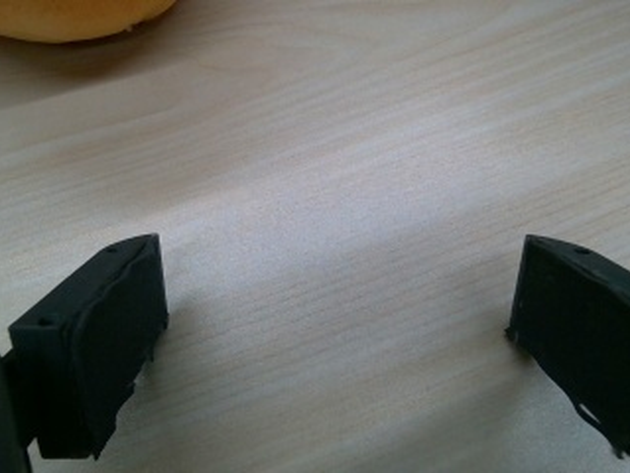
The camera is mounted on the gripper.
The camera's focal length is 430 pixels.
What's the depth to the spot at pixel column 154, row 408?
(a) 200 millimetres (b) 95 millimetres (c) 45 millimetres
b
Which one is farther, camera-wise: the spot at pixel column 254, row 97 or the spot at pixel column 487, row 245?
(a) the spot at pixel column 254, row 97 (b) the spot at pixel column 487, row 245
a
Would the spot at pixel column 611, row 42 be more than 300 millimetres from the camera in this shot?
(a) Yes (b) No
b
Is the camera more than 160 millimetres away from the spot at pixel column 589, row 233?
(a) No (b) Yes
a
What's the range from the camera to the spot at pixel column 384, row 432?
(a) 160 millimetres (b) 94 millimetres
b
